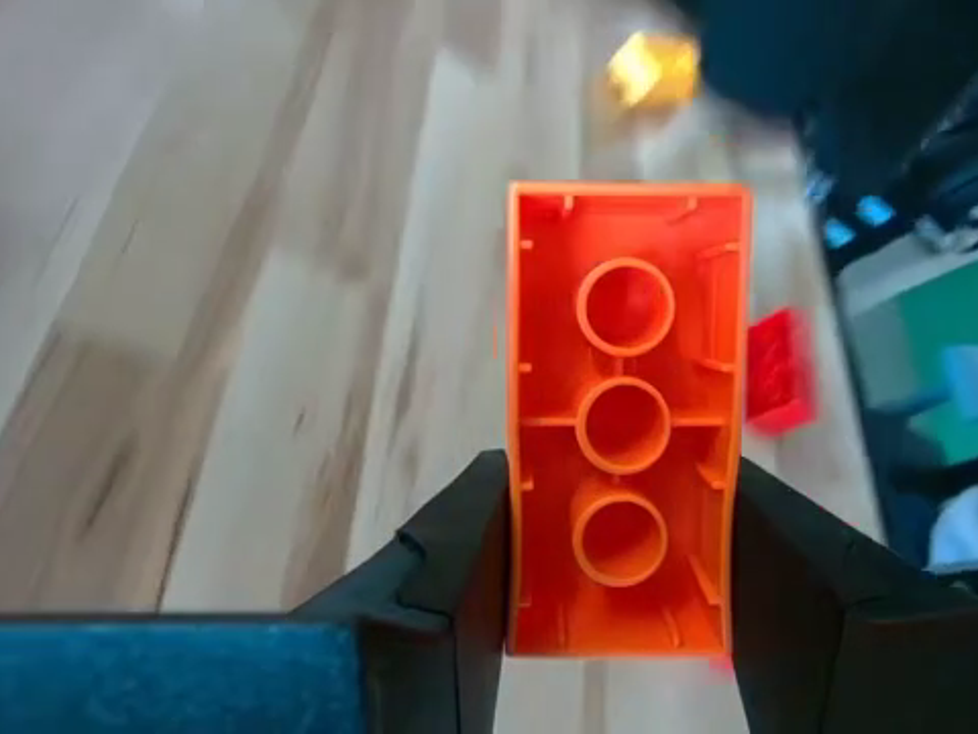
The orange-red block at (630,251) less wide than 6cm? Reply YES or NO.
YES.

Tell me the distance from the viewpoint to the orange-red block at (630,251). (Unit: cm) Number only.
9

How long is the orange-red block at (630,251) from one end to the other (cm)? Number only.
6

